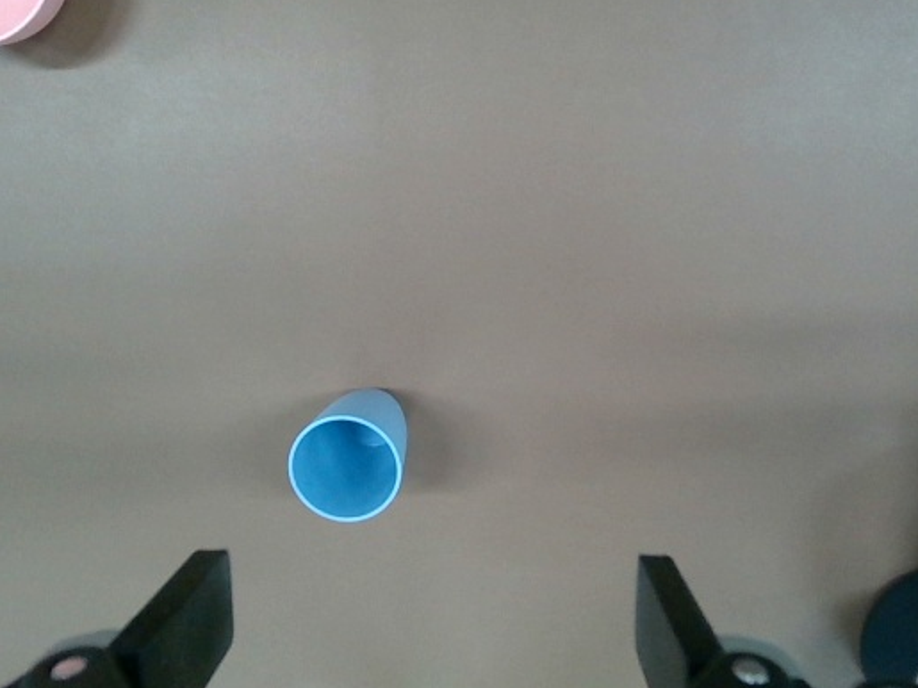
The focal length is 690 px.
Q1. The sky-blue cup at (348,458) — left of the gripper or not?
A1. Yes

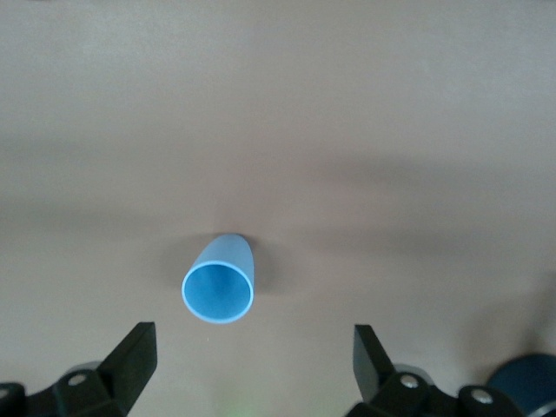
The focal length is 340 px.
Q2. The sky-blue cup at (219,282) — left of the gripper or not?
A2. Yes

